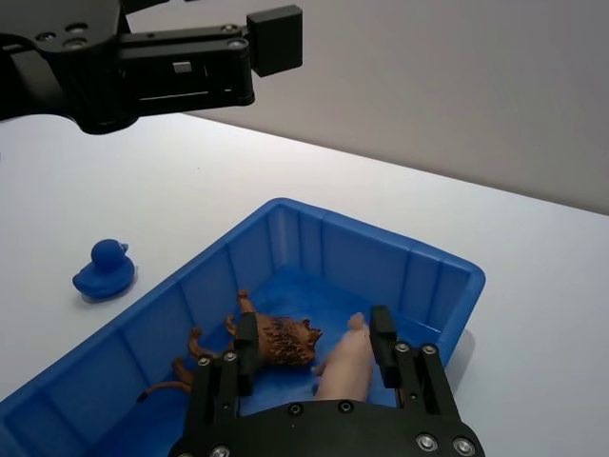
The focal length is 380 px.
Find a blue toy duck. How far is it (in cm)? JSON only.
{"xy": [108, 275], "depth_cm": 33.8}
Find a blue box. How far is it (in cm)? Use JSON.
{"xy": [316, 264], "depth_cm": 33.7}
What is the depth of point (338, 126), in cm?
54.3
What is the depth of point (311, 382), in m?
0.265
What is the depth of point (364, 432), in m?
0.102
